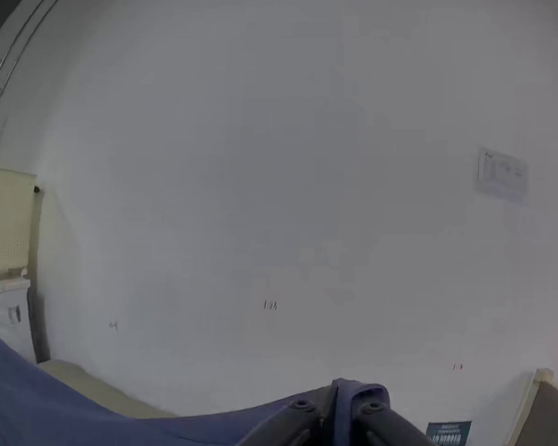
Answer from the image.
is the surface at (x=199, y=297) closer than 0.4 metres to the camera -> No.
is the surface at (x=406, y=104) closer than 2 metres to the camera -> Yes.
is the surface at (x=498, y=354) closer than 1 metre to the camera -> Yes.
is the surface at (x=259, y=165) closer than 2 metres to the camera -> Yes.
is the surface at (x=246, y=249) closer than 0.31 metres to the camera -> No.
